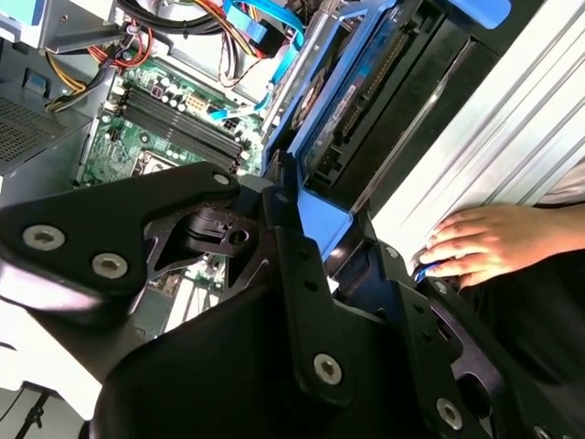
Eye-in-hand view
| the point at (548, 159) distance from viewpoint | 0.44 metres |
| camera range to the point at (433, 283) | 0.12 metres |
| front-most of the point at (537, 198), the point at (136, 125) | the point at (136, 125) |
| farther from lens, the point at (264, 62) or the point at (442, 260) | the point at (442, 260) |
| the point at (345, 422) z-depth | 0.06 metres |
